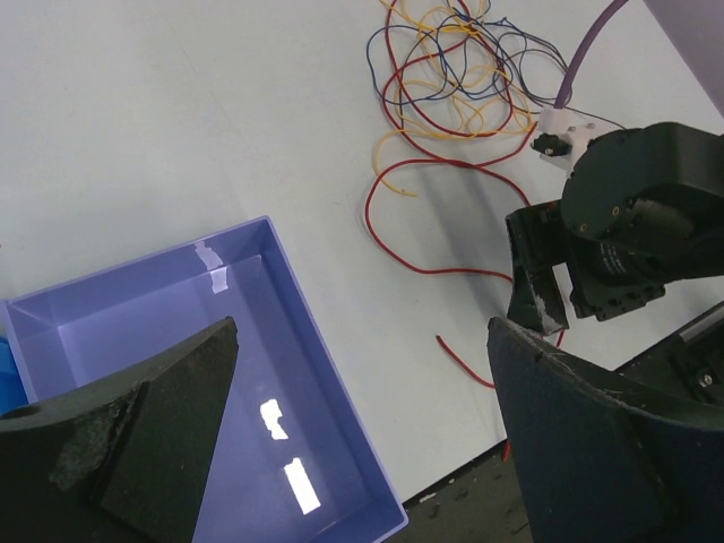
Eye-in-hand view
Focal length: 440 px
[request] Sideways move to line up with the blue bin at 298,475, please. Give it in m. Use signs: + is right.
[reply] -0.05
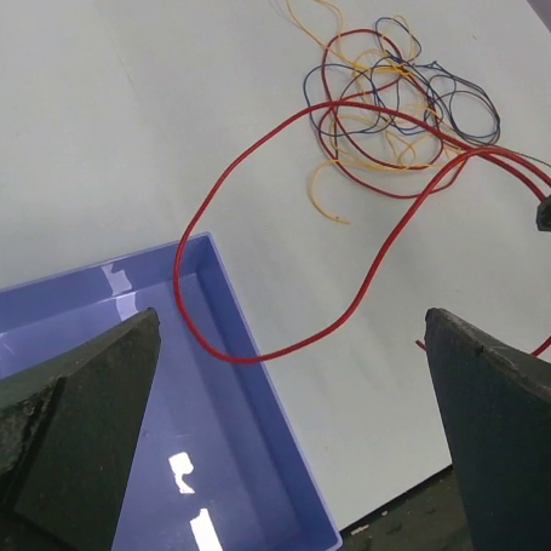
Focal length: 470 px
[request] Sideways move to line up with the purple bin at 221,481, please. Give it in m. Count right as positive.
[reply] -0.05
